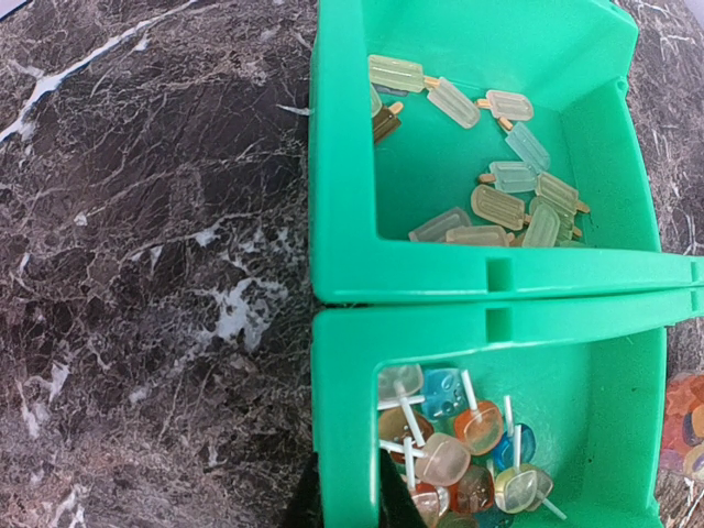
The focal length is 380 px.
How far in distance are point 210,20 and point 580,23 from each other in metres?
0.177

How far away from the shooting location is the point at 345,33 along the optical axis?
0.072m

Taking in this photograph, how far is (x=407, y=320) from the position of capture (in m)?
0.065

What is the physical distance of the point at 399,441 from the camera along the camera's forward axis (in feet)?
0.425

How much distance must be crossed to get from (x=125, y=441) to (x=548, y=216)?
21.9cm

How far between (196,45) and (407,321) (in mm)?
174

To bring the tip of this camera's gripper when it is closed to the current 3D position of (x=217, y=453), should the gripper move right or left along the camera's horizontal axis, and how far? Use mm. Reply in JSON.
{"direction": "left", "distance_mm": 55}

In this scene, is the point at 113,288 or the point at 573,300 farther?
the point at 113,288

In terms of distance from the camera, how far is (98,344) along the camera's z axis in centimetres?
13.5

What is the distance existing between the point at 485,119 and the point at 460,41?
44 mm

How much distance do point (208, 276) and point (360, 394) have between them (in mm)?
105

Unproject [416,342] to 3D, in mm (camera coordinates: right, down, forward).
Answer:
(13, 14, 65)

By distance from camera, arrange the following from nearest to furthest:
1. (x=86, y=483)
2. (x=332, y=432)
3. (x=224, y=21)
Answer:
(x=332, y=432) < (x=86, y=483) < (x=224, y=21)

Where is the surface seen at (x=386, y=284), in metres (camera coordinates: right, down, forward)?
(0.007, 0.003, 0.063)

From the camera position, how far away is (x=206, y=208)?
0.494ft

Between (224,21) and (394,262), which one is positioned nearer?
(394,262)

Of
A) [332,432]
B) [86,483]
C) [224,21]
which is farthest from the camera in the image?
[224,21]

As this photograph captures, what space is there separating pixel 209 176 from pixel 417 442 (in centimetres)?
13.6

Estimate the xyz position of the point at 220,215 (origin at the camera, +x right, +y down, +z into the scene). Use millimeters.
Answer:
(-51, -21, 151)

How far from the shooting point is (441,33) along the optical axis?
134 millimetres

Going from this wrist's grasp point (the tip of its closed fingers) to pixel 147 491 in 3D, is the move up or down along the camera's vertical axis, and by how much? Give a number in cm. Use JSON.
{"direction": "down", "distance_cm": 4.6}

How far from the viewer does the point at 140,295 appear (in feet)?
0.464

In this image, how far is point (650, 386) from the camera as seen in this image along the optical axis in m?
0.127

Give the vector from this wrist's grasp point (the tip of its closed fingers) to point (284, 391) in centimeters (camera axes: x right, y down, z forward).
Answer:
(-2.6, -0.3, 5.5)

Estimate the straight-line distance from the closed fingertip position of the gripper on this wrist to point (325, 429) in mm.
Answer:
42

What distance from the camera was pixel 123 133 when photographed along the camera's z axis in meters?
0.147

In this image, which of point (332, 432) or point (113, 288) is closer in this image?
point (332, 432)
